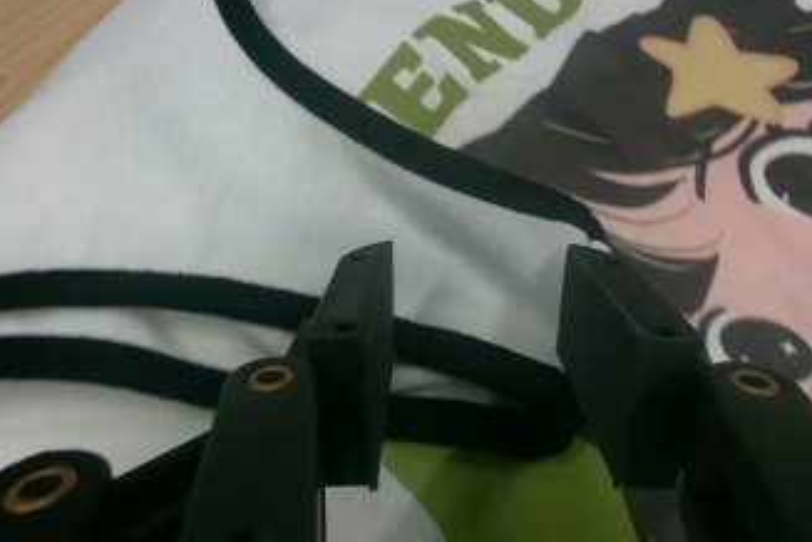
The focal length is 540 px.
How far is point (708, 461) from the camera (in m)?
0.063
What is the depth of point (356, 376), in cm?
7.1
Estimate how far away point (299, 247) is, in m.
0.126
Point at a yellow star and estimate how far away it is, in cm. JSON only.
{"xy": [716, 63], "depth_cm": 13.9}
